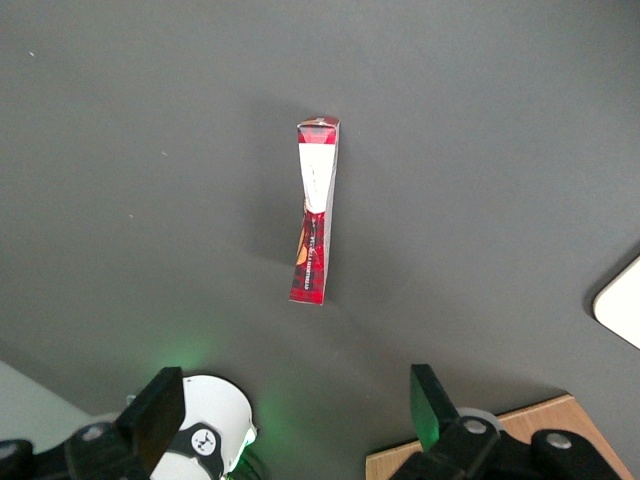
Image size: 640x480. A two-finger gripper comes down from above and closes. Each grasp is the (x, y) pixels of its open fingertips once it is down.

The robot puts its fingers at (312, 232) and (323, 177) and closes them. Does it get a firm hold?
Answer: No

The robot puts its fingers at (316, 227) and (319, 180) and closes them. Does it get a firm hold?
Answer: No

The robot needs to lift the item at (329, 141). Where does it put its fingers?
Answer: [[297, 214], [336, 218]]

